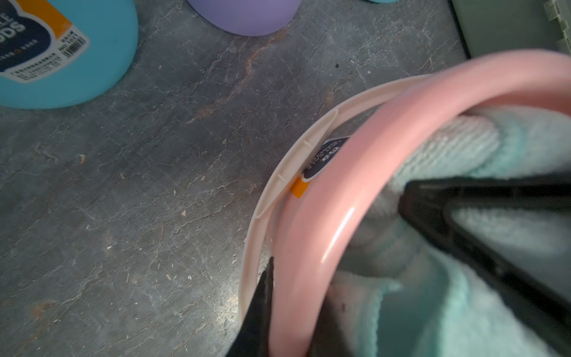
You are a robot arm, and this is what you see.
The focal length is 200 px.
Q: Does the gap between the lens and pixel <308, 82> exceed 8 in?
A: Yep
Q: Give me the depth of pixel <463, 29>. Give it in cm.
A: Estimated at 34.1 cm.
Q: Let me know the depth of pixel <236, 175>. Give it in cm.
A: It's about 24.3 cm away.
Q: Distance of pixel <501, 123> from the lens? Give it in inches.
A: About 2.5 in.
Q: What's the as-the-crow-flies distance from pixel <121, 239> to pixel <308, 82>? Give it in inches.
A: Around 11.0 in.
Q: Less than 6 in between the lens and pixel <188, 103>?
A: Nope
